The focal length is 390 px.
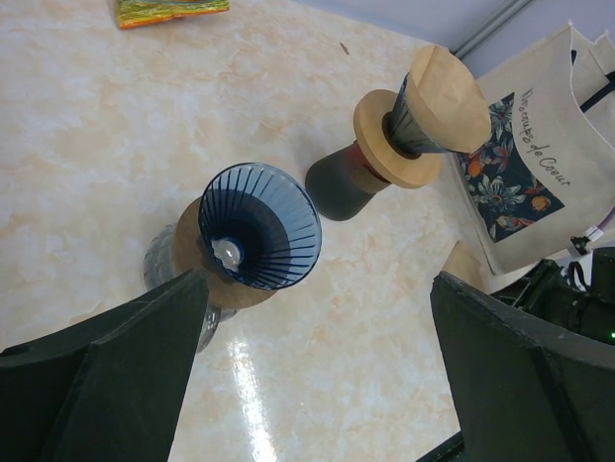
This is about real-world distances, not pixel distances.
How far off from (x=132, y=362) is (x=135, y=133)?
1.255ft

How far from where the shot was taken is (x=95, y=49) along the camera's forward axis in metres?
0.428

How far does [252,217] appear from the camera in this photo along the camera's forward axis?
32.7cm

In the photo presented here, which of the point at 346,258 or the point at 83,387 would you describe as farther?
the point at 346,258

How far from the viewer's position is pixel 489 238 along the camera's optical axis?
67.7 centimetres

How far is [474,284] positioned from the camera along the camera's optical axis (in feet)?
2.085

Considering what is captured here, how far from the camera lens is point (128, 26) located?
17.82 inches

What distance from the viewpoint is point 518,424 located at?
0.271 ft

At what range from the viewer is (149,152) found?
42.0 cm

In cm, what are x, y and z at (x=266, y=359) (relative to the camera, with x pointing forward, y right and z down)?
(41.0, -4.3, 13.6)

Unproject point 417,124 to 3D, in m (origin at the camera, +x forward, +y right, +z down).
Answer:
(0.359, 0.103, -0.099)

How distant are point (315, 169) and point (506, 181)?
327 mm

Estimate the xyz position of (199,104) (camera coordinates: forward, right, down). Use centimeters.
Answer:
(47.5, -13.2, -15.5)

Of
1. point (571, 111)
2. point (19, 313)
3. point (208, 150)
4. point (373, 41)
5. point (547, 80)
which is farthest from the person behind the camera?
point (373, 41)

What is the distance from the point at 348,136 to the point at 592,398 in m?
0.566

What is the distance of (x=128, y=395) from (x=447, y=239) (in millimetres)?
615

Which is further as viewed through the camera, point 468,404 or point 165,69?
point 165,69

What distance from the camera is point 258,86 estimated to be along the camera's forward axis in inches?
21.12

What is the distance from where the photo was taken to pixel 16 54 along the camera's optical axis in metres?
0.383

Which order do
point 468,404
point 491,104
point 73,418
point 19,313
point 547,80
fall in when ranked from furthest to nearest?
1. point 491,104
2. point 547,80
3. point 19,313
4. point 468,404
5. point 73,418

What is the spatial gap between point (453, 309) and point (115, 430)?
9.9 cm

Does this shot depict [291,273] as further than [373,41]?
No

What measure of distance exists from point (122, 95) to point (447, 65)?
348mm
